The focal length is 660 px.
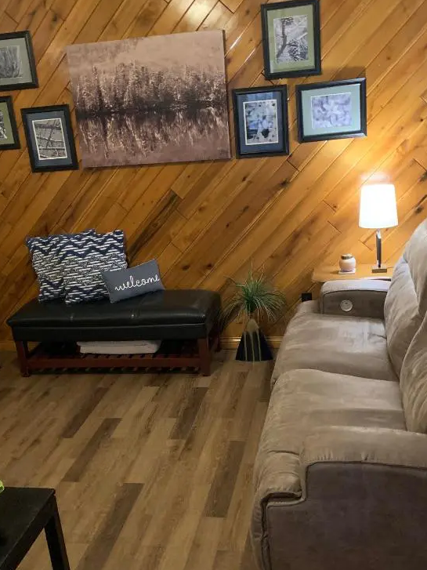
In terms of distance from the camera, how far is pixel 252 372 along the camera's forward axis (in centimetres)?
416

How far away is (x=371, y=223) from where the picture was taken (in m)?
3.93

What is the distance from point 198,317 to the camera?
13.2ft

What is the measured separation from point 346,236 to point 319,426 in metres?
2.17

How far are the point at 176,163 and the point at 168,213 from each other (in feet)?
1.09

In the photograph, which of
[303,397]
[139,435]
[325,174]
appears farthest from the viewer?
[325,174]

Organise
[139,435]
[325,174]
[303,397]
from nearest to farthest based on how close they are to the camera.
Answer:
[303,397], [139,435], [325,174]

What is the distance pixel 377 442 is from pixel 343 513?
0.81 feet

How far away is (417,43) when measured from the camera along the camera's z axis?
3.98 meters

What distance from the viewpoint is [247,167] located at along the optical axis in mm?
4355

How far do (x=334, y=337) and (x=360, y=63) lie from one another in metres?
1.75

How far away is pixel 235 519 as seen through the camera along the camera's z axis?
2.70 m

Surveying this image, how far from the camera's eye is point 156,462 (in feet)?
10.5

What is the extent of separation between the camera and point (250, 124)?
427cm

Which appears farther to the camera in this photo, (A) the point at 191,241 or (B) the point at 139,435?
(A) the point at 191,241

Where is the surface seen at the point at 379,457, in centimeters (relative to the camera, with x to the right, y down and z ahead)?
(51, 53, 201)

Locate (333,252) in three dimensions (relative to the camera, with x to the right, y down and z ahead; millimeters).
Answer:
(778, -210, 4373)

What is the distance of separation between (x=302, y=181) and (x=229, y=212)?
1.67 ft

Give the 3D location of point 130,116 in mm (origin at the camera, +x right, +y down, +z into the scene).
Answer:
(-538, -1083, 4381)

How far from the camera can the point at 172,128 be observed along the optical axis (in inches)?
171

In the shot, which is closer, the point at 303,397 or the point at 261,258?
the point at 303,397

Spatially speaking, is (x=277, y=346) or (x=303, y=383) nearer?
(x=303, y=383)

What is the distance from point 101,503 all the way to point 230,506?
581 mm
